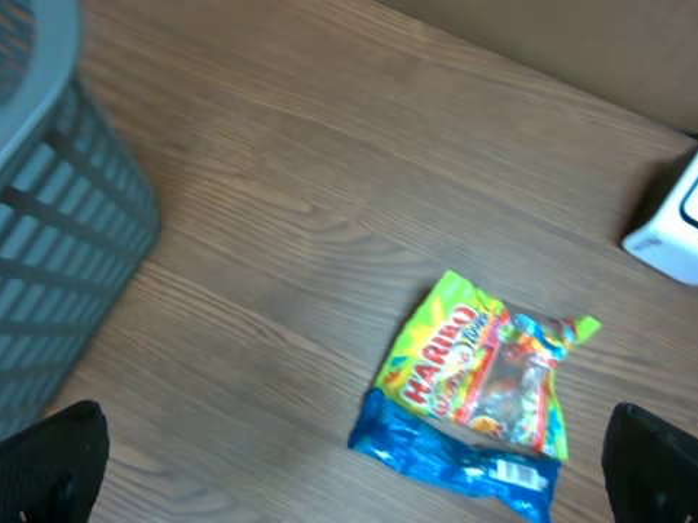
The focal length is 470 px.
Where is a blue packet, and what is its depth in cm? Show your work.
Position in the image: (394, 436)
Edge pixels: (360, 419), (553, 496)
Apparent size = √((553 − 360)² + (496 − 419)²) = 208 px
Actual size ≈ 17.9 cm
Distance from the camera = focal length × actual size / apparent size = 470 × 17.9 / 208 = 40.4 cm
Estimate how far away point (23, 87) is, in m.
0.201
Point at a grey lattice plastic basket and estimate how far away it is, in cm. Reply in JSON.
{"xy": [22, 223], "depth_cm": 24.8}
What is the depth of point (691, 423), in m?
0.453
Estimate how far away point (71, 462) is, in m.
0.080
